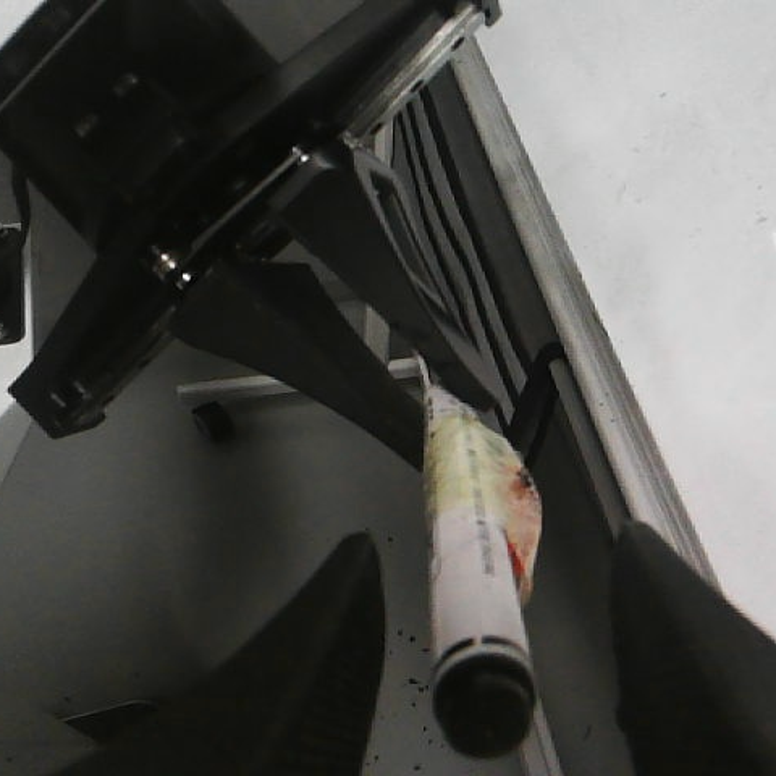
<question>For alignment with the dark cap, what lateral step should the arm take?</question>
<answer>Left 0.3 centimeters</answer>
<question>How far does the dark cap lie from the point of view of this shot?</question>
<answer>9.9 centimeters</answer>
